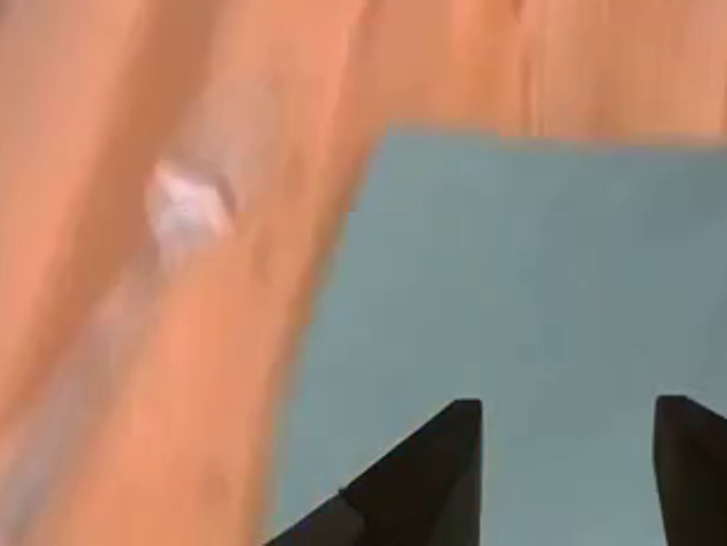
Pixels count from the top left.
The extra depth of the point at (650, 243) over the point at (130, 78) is 2 in.
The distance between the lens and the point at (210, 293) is 13 in.
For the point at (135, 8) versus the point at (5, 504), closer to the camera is the point at (5, 504).
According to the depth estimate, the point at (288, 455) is 13 in from the camera.
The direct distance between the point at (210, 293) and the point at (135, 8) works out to 5 in.
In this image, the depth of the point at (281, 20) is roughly 14 in.
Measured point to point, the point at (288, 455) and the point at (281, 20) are 8 in apart.
